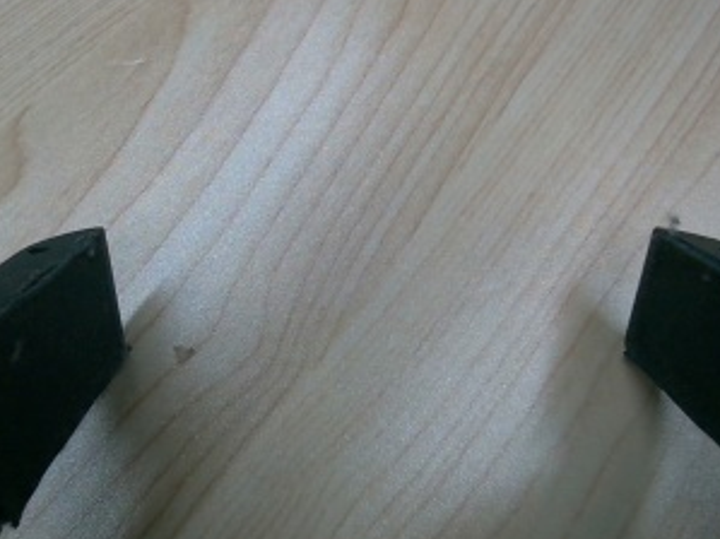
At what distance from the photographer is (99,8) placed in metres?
0.119

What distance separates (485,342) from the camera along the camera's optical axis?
9.6 cm

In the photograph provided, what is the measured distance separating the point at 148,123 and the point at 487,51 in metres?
0.077

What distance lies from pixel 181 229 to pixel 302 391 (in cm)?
3.9

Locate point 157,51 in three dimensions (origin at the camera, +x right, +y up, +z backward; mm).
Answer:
(-46, 49, -115)

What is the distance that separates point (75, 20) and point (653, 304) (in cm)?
13.3

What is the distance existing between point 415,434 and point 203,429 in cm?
3.6

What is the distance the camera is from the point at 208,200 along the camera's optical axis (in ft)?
0.336

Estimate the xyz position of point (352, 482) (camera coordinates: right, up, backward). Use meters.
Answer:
(-0.001, -0.036, -0.087)

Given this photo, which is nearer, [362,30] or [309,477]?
[309,477]

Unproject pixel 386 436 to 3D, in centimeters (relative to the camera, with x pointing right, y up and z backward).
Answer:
(0.4, -2.9, -9.0)

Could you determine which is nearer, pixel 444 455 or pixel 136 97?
pixel 444 455

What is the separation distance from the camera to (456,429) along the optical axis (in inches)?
3.58

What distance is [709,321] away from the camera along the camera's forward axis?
7.3cm

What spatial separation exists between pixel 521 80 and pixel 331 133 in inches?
1.76

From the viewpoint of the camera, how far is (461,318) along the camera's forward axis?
0.097 meters

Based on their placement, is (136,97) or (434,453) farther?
(136,97)

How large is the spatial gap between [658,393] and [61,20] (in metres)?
0.148

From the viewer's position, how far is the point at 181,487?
0.282 feet

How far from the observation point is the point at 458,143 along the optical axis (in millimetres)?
110

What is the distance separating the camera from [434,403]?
0.092 m
